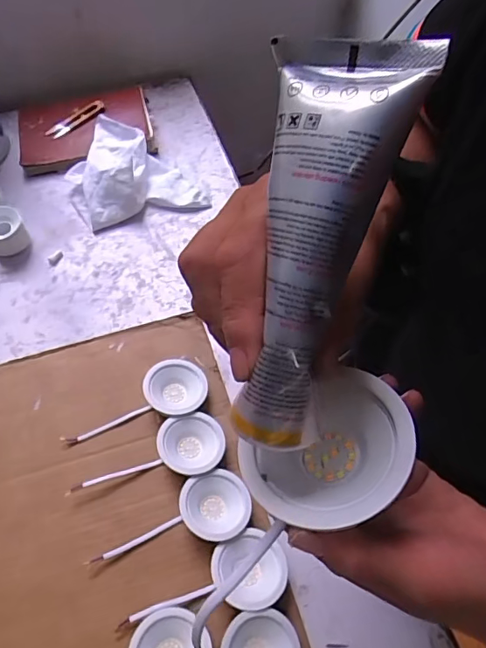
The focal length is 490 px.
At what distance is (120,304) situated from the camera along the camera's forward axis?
26.04 inches

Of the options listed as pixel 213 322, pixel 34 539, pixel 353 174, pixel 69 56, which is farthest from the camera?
pixel 69 56

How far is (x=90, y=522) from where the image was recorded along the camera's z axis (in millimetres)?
515

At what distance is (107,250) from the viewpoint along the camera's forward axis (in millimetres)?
707

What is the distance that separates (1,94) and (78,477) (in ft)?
2.398

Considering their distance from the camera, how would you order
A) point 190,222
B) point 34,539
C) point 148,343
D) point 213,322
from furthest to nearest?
point 190,222 → point 148,343 → point 34,539 → point 213,322

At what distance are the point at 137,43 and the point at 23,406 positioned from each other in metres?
0.655

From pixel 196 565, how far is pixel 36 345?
1.087ft

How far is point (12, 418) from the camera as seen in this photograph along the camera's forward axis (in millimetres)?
565

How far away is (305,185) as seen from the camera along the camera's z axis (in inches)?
6.22

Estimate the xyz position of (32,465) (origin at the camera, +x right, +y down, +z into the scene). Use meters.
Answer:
(-0.231, 0.155, 0.543)

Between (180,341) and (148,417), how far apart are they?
0.107 metres

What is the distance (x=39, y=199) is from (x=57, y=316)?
22.0cm

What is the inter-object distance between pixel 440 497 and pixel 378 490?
78mm

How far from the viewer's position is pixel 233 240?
7.05 inches

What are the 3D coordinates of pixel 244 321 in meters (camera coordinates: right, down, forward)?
(0.000, -0.001, 0.175)

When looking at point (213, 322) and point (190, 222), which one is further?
point (190, 222)

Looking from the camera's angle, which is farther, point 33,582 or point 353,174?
point 33,582

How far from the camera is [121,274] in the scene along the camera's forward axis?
685mm

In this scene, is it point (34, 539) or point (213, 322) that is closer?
point (213, 322)

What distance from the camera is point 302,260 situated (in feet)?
0.520

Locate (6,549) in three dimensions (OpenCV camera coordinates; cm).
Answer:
(-24.0, 22.9, 50.1)

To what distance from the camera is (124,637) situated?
46.1 cm
